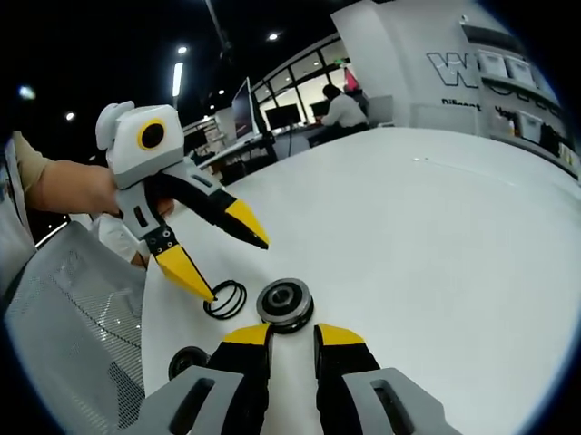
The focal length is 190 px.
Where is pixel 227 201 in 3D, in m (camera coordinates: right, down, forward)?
(-0.059, -0.026, 0.165)

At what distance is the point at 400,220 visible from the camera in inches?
7.62

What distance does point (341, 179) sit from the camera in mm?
340

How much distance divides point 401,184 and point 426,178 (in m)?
0.056

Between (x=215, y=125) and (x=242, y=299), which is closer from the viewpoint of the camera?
(x=242, y=299)

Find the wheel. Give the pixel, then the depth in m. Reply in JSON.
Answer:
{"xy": [286, 304], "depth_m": 0.127}

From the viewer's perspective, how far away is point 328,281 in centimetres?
15.7

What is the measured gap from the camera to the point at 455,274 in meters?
0.113

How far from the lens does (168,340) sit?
0.450 feet

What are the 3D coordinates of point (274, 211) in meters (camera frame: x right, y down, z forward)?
(-0.029, -0.030, 0.305)

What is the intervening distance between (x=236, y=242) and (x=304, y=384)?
0.202 metres

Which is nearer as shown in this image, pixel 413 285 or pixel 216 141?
pixel 413 285

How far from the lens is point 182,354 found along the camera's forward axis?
0.335 ft

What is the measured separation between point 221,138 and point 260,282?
435.9cm

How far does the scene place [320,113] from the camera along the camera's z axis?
9.250ft

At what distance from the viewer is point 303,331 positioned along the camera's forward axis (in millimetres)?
123

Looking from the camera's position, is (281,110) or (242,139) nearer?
(242,139)
